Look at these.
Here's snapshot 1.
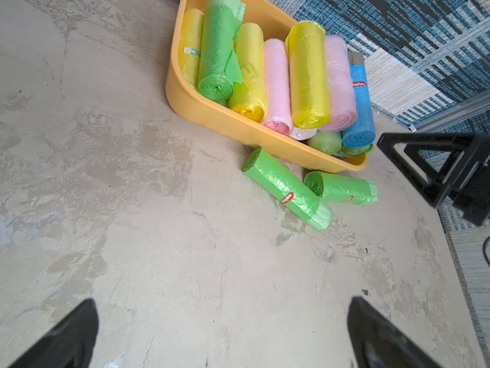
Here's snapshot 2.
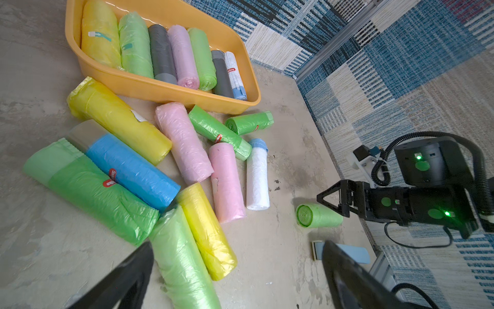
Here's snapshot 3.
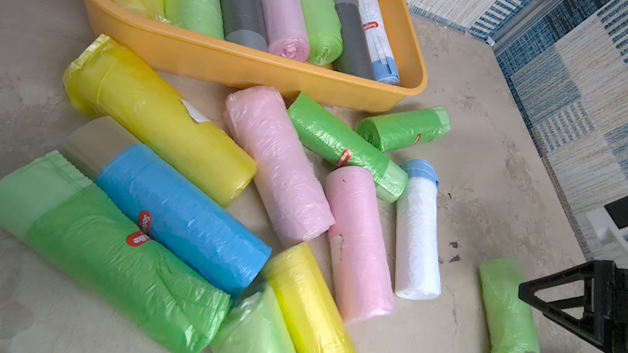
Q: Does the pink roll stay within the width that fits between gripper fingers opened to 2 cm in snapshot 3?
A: no
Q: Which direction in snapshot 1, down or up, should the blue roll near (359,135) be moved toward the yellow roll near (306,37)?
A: up
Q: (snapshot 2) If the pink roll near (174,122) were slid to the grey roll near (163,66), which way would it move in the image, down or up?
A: up
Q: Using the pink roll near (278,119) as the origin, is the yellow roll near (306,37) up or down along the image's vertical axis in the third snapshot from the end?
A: up
